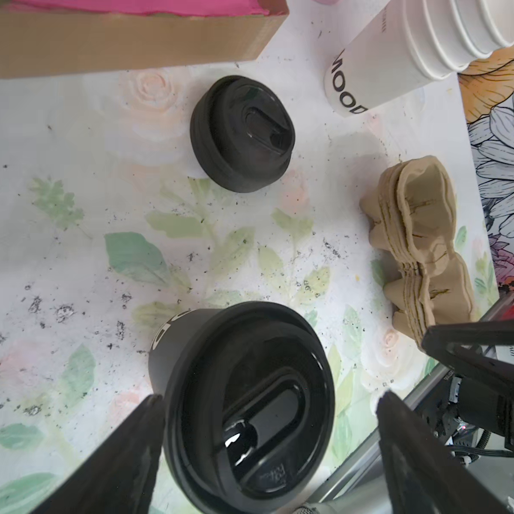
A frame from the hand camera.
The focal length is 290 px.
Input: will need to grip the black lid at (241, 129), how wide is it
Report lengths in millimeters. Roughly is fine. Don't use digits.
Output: eighty-six millimetres
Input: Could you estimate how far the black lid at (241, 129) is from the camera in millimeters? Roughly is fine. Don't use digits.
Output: two hundred twenty-seven millimetres
